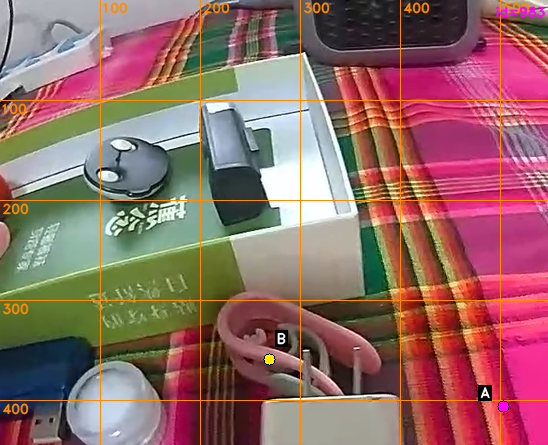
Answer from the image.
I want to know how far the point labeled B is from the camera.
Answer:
13.0cm
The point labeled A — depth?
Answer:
12.1cm
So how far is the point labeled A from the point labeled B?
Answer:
6.7cm
